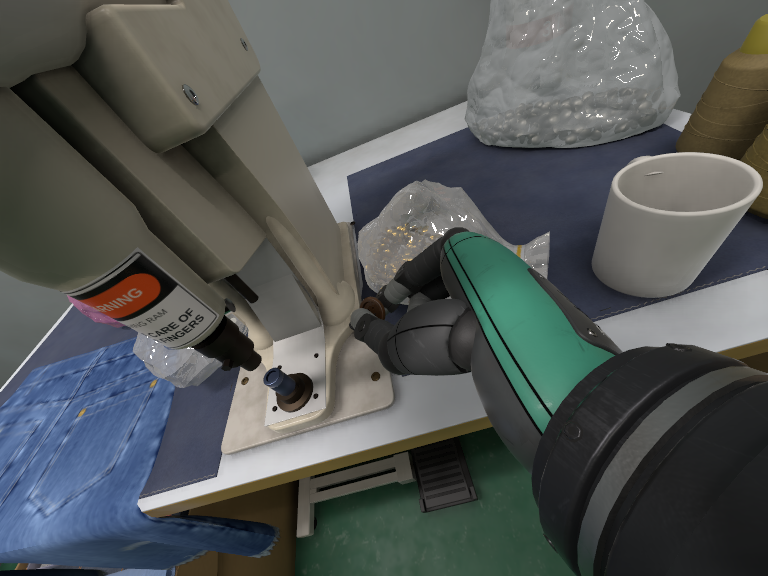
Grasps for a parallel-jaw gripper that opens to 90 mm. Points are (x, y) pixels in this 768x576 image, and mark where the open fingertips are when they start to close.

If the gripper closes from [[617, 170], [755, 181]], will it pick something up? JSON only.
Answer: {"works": false, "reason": "slips"}

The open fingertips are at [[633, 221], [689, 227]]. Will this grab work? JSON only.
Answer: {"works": false, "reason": "too_narrow"}

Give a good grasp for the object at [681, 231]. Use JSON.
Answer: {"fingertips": [[598, 205], [748, 225]]}

